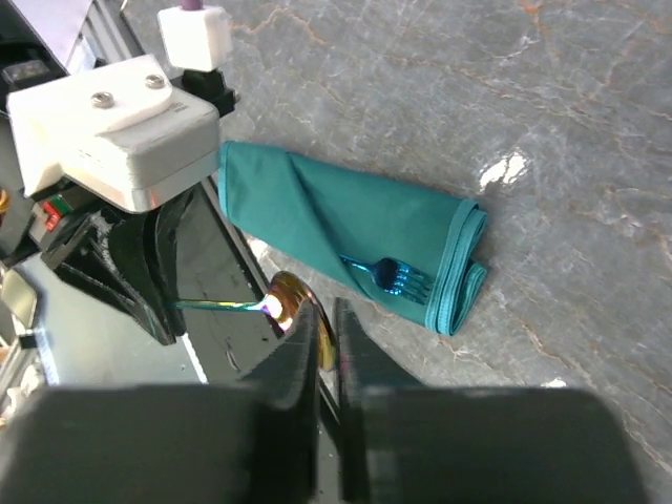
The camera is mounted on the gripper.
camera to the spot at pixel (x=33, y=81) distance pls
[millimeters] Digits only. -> 176
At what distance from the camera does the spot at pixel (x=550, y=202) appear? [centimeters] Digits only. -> 25.4
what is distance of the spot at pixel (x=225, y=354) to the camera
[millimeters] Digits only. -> 428
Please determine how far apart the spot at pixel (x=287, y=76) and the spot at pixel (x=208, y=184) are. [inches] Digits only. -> 5.8
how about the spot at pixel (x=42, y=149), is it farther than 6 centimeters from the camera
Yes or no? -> yes
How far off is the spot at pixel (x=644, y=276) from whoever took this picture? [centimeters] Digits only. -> 22.6
